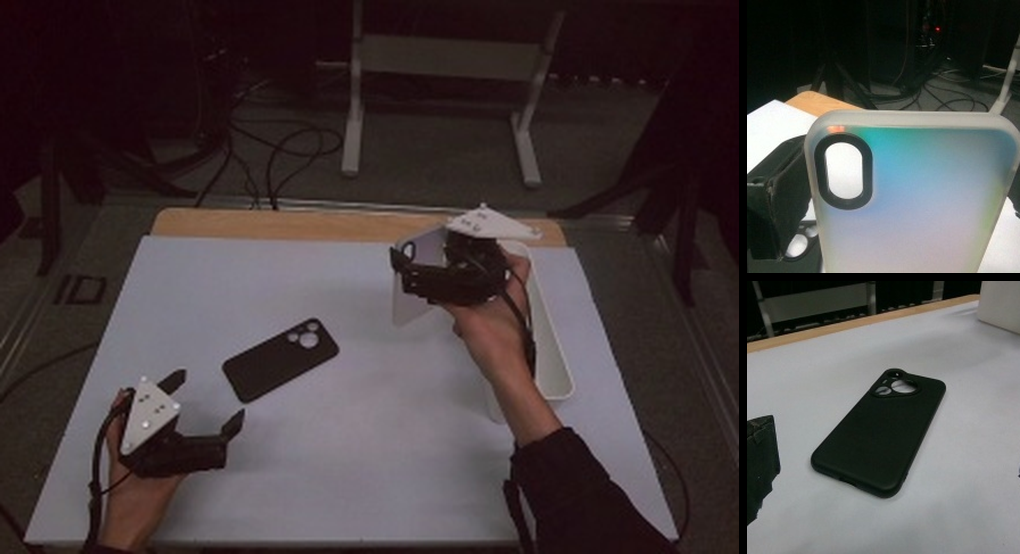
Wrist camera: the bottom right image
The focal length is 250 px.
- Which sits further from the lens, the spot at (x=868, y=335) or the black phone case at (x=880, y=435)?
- the spot at (x=868, y=335)
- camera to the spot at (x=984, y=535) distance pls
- 159mm
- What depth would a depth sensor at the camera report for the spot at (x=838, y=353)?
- 362mm
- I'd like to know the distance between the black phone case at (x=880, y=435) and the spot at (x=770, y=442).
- 137mm
